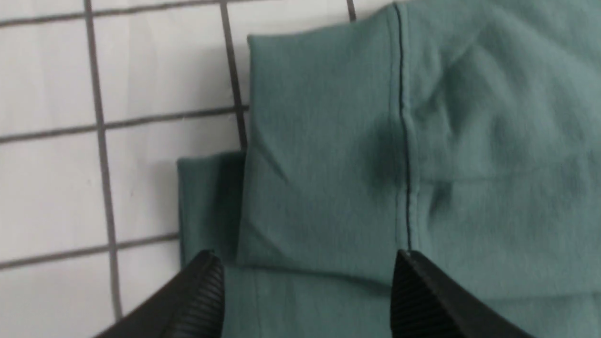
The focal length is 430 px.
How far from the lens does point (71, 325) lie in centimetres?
13.6

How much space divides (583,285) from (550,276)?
0.039ft

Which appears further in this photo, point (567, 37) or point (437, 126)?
point (567, 37)

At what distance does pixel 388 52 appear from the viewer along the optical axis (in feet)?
0.511

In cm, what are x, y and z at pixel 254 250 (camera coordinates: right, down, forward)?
(-1.5, 2.7, 14.1)

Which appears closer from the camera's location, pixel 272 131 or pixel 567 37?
pixel 272 131

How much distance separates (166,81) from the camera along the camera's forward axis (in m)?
0.152

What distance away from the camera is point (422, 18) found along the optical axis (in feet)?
0.540

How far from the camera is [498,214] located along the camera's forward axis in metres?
0.154

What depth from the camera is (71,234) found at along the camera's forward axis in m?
0.141

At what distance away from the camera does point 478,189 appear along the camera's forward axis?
0.499ft

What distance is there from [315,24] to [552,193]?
0.105 metres

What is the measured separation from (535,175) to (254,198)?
10.1 cm

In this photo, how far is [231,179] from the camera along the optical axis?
0.482 ft

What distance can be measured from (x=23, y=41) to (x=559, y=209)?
0.645ft

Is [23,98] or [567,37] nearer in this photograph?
[23,98]

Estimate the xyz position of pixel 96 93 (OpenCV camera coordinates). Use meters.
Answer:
(-0.070, -0.026, 0.149)

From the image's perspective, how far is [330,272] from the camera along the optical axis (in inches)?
5.67

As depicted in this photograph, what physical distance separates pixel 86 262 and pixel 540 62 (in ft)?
0.576

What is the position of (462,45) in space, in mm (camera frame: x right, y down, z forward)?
(60, -46, 162)

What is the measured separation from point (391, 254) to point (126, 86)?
0.107 meters
